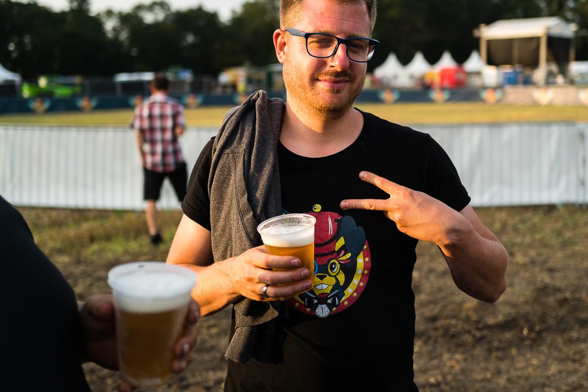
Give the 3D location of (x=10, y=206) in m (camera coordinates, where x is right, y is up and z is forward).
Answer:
(-0.82, -0.03, 1.75)

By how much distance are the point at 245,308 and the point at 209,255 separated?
0.41 m

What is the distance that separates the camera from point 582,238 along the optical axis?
8476 mm

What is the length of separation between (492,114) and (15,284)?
28959 mm

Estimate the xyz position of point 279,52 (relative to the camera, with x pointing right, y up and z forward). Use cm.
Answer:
(-6, 64, 258)

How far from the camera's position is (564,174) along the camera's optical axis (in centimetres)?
1032

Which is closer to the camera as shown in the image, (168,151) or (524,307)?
(524,307)

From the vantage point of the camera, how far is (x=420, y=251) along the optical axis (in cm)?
835

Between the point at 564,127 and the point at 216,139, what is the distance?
30.3ft

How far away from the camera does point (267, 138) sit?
242 cm

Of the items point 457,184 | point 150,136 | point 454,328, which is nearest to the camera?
point 457,184

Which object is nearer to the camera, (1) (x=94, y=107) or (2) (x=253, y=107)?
(2) (x=253, y=107)

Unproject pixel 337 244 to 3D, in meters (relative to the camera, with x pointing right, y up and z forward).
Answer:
(0.17, -0.19, 2.33)

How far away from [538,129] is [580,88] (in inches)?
1040

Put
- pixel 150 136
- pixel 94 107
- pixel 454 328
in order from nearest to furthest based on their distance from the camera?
1. pixel 454 328
2. pixel 150 136
3. pixel 94 107

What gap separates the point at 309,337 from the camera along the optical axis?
7.41ft

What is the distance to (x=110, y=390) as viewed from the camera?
489cm

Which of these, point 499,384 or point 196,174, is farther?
point 499,384

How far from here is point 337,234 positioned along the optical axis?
2339mm

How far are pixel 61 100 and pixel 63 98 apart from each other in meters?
0.32

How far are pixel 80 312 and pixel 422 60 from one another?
59.8 metres

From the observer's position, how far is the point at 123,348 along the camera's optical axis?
5.16 feet

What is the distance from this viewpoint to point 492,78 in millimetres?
53448
